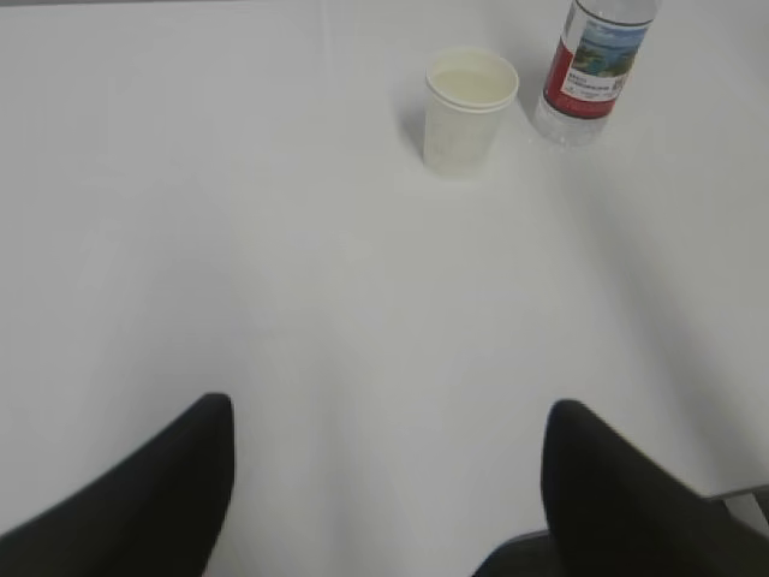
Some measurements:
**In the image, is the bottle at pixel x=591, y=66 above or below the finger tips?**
above

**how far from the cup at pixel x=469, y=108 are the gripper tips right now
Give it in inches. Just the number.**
13.8

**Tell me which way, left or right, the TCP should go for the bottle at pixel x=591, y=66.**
right

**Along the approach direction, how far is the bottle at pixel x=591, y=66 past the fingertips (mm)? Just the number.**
393

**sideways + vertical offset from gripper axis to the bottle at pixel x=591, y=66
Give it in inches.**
6.2 to the right; 2.1 up

